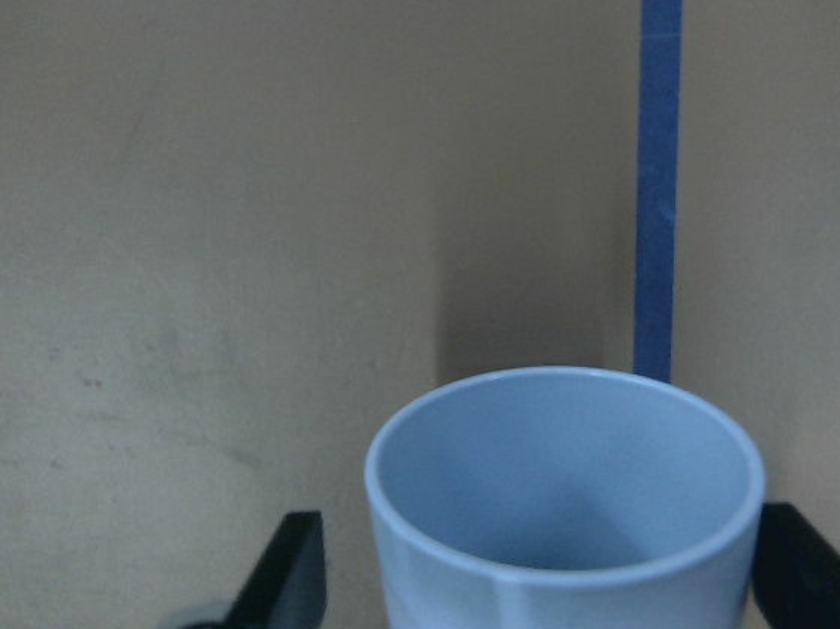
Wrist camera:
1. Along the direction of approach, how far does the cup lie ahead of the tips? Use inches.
about 0.5 in
